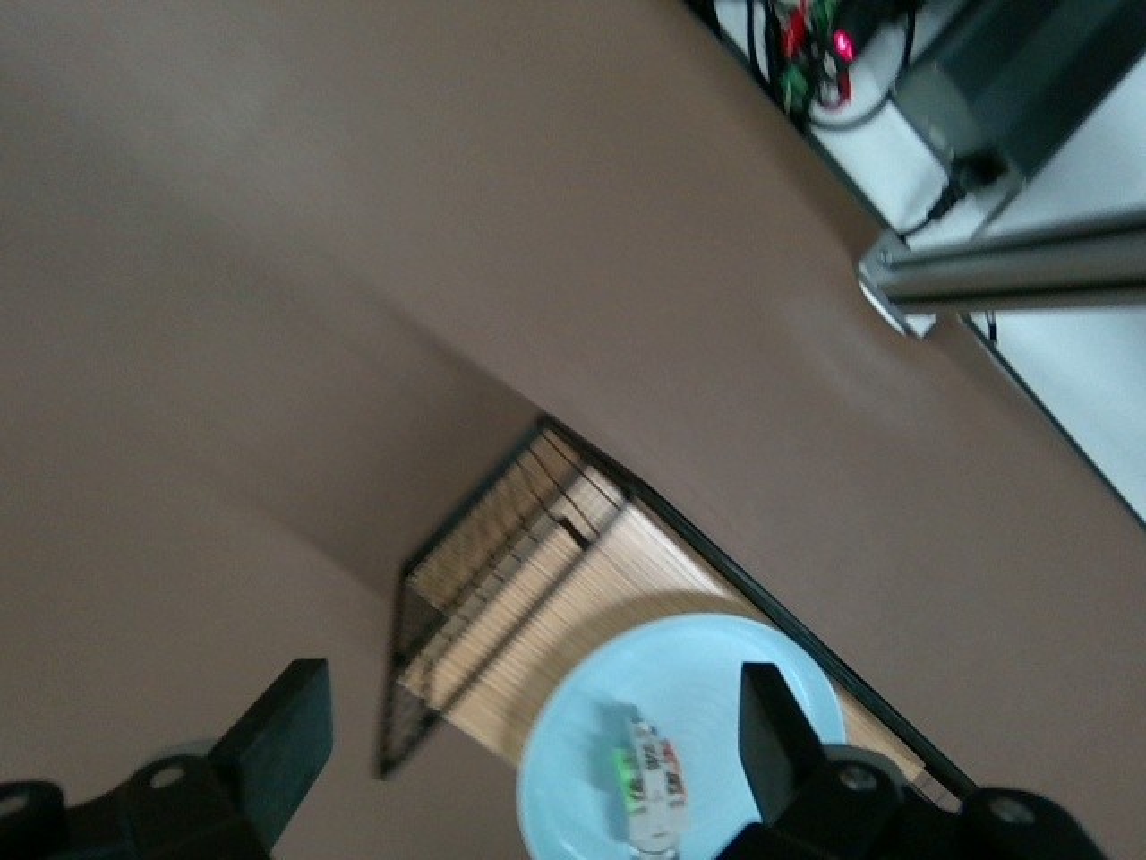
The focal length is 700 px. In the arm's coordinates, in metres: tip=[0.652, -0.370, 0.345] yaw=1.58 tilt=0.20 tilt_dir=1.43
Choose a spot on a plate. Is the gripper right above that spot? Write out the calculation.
Plate: at (674, 667)
Where the gripper would land: (468, 469)
Gap right in the image ≈ 0.100 m
Gap up in the image ≈ -0.087 m
Image right, in the arm's axes = (cos(yaw), sin(yaw)) = (cos(1.58), sin(1.58)) = (-0.009, 1.000)
Image up, in the arm's axes = (-sin(yaw), cos(yaw)) = (-1.000, -0.009)
Move = gap right × image right + gap up × image up = 0.100 × (-0.009, 1.000) + (-0.087) × (-1.000, -0.009) = (0.086, 0.101) m
Target = tip + move = (0.652, -0.370) + (0.086, 0.101) = (0.738, -0.269) m
Distance to move = √(0.086² + 0.101²) = 0.133 m
Lined up (within 0.02 m)? 0.133 ≥ 0.02, so no
